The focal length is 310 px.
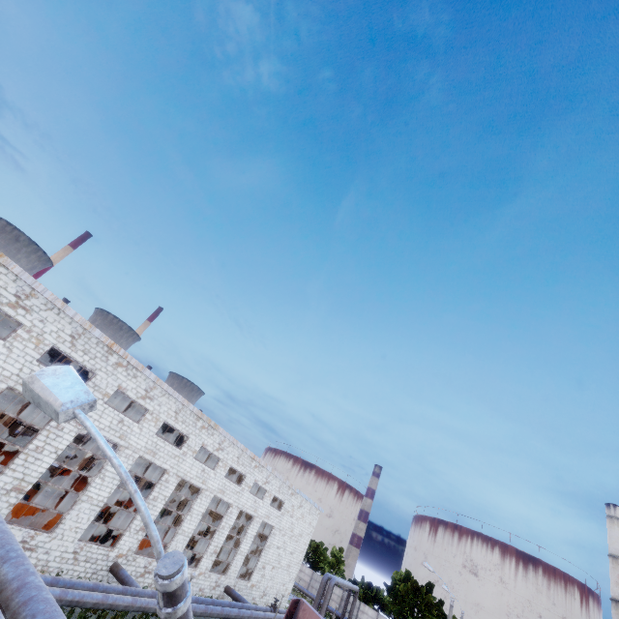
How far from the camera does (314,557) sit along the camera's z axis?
57031mm

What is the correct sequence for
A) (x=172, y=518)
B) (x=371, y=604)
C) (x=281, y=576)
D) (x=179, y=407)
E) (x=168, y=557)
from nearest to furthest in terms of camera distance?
1. (x=168, y=557)
2. (x=179, y=407)
3. (x=281, y=576)
4. (x=172, y=518)
5. (x=371, y=604)

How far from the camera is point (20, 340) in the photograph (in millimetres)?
15367

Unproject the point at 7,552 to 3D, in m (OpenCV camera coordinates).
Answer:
(-5.32, 4.28, 5.45)

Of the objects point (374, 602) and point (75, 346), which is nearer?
point (75, 346)

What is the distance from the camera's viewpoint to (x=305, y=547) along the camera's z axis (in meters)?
40.2

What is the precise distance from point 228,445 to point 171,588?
90.2 ft

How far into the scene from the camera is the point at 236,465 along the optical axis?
28.6 meters

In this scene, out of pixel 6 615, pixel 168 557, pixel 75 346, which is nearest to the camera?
pixel 168 557

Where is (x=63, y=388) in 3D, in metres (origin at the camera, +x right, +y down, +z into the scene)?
(-2.77, 0.89, 3.49)

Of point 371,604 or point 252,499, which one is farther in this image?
point 371,604

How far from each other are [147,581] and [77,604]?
9571 millimetres

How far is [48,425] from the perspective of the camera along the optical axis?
16609 millimetres

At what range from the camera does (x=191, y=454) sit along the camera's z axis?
80.0ft

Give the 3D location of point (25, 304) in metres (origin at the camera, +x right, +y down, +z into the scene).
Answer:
(-14.13, -0.26, 15.41)

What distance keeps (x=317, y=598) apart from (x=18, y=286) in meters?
44.7

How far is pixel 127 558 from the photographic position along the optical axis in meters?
20.7

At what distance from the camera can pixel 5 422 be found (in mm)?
28203

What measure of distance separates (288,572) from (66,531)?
2973 cm

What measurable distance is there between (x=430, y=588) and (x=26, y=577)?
2498 inches

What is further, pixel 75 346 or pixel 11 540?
pixel 75 346

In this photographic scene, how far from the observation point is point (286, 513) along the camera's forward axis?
36.1 meters

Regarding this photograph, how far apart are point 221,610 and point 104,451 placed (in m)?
28.3
